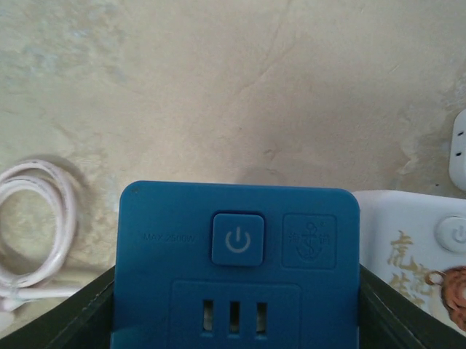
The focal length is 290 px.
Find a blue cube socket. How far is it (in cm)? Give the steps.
Pixel: (226, 267)
Opposite edges: (116, 265), (358, 267)
Size in the image = sqrt((358 - 116)**2 + (267 - 265)**2) = 242 px
Actual size ~ 5.5 cm
Depth = focal length * actual size / size in the image = 290 * 5.5 / 242 = 6.6 cm
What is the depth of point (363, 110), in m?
0.19
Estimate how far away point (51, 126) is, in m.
0.23
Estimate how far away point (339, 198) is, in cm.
6.6
